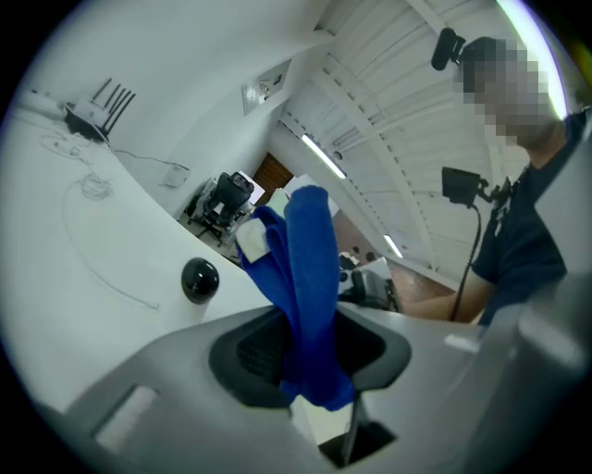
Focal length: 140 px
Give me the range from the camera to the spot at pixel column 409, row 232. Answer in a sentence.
The spot at pixel column 409, row 232 has a depth from the camera of 316 cm.
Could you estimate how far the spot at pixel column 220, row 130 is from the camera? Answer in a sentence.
The camera sees the spot at pixel column 220, row 130 at a depth of 100 cm.
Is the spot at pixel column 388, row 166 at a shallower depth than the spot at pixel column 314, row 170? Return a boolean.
true
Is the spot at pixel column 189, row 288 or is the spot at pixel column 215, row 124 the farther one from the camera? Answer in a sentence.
Measured from the camera, the farther of the spot at pixel column 189, row 288 and the spot at pixel column 215, row 124 is the spot at pixel column 215, row 124.
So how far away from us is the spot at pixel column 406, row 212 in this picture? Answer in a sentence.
The z-distance from the camera to the spot at pixel column 406, row 212 is 267 cm.
